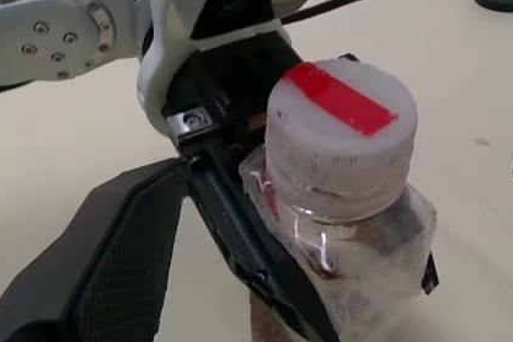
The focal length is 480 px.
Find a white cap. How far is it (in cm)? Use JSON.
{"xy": [340, 166], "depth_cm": 11.6}
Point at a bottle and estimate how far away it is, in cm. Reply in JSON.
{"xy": [329, 188], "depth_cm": 12.0}
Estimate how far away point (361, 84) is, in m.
0.130
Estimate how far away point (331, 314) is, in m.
0.133
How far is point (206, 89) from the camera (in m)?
0.165
